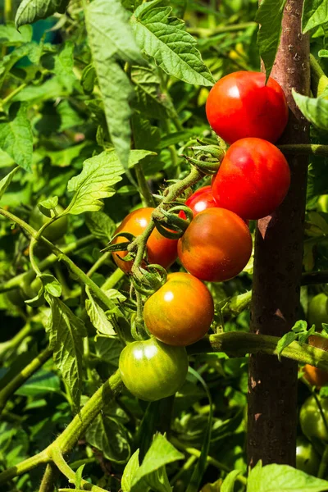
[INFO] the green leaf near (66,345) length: 9 cm
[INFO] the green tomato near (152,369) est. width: 5 cm
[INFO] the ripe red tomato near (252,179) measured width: 6 cm
